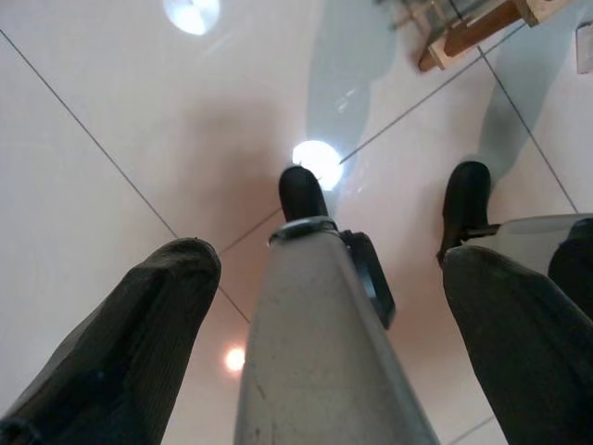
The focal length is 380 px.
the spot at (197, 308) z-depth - 9.1 centimeters.
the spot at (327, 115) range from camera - 60.9 centimeters.
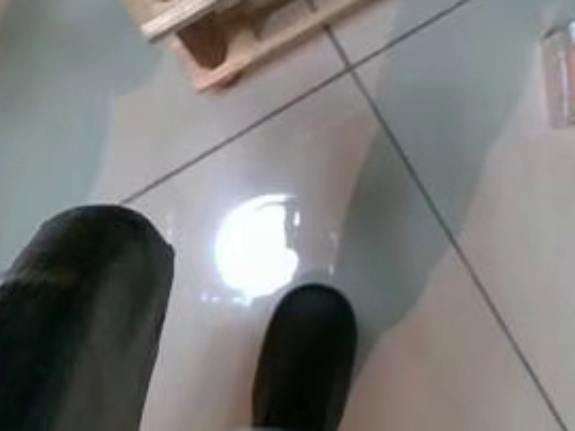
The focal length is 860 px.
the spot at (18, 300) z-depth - 7.4 centimeters.
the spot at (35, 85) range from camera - 65.5 centimeters.
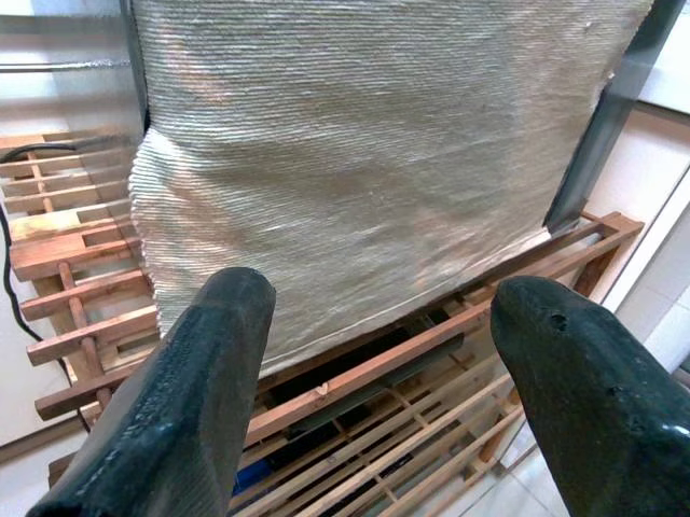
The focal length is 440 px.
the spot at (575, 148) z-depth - 36.0 centimeters.
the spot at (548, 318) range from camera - 7.8 centimeters.
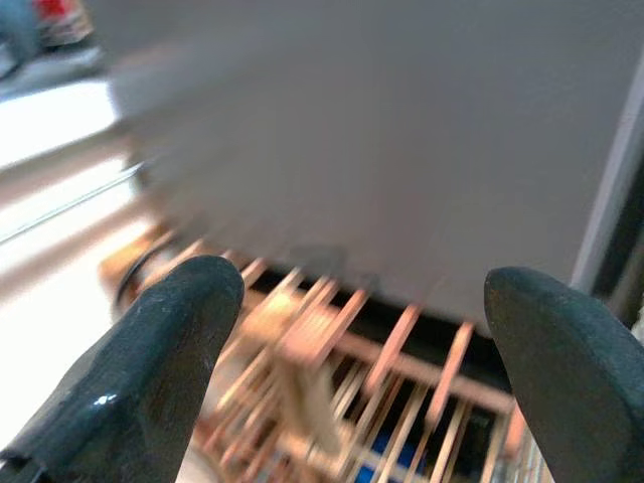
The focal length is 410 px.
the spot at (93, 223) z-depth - 44.6 centimeters.
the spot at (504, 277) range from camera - 9.4 centimeters.
